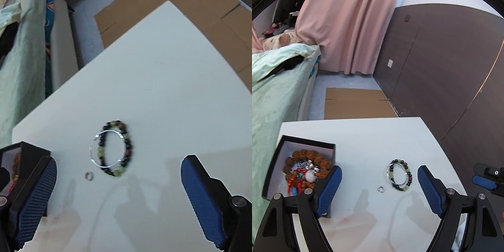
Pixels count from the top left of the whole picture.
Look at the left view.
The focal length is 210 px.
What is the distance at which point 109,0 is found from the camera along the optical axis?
1258 mm

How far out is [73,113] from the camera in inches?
13.49

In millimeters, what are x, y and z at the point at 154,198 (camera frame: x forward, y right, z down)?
(219, 31, 79)

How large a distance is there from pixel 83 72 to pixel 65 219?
249 millimetres

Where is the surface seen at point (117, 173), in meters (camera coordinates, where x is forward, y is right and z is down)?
(0.255, -0.010, 0.058)

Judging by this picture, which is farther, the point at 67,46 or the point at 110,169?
the point at 67,46

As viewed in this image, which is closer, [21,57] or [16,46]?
[21,57]

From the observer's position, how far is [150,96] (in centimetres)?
26.3

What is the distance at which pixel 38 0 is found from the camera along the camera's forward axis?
985 mm

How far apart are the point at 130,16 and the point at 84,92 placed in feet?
2.96

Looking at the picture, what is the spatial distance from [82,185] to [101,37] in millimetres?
1051

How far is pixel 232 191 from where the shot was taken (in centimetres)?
17.2

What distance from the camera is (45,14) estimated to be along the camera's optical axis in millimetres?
973

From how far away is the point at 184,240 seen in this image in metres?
0.18

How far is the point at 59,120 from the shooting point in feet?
1.18

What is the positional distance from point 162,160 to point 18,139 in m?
0.34

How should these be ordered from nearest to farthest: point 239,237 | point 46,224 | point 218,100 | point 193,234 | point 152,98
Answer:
point 239,237, point 193,234, point 218,100, point 152,98, point 46,224
